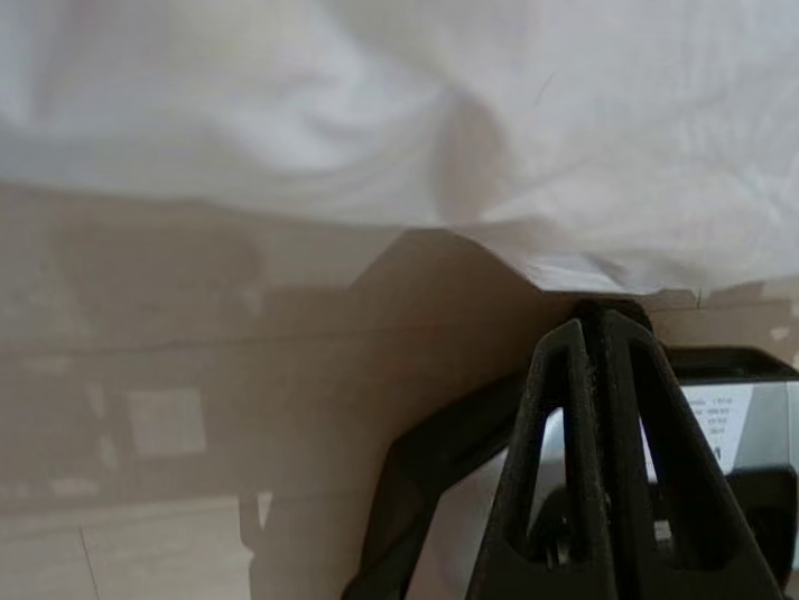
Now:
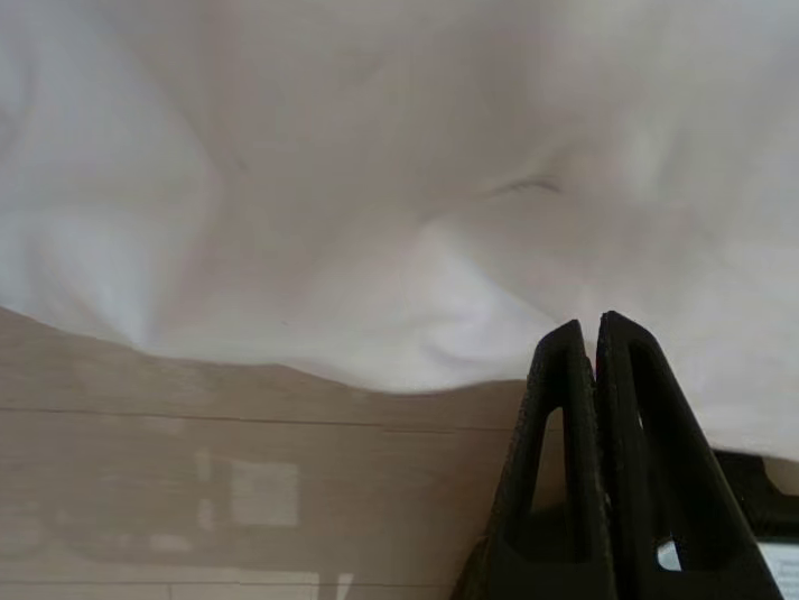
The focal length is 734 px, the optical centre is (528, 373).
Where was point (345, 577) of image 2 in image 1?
[264, 495]
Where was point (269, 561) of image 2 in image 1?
[183, 490]
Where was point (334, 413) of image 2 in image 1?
[227, 330]
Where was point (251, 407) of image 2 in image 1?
[138, 334]
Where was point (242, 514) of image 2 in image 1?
[146, 446]
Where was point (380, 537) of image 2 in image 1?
[294, 451]
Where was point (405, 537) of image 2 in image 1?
[318, 447]
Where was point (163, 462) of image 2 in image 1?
[51, 404]
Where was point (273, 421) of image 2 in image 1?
[164, 346]
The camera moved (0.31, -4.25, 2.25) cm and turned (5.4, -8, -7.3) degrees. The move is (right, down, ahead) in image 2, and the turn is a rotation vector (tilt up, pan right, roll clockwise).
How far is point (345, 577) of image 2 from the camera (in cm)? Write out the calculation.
Same point in image 1: (264, 495)
Lens distortion: small
Without the rotation = (264, 495) rotated by (-5.4, 8, 7.3) degrees = (354, 533)
Parallax in y = 533 − 577 = -44 px
Pixels from centre = 533 − 373 = 160 px
Depth = (focal length × move down − pixels from centre × move ahead) / parallax = (734 × (-4.25) − 160 × 2.25) / (-44) = (-3119.5 − 360) / (-44) = -3479.5 / (-44) = 79.1 cm
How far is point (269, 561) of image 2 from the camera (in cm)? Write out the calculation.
Same point in image 1: (183, 490)
Lens distortion: small
Without the rotation = (183, 490) rotated by (-5.4, 8, 7.3) degrees = (281, 517)
Parallax in y = 517 − 561 = -44 px
Pixels from centre = 517 − 373 = 144 px
Depth = (focal length × move down − pixels from centre × move ahead) / parallax = (734 × (-4.25) − 144 × 2.25) / (-44) = (-3119.5 − 324) / (-44) = -3443.5 / (-44) = 78.3 cm
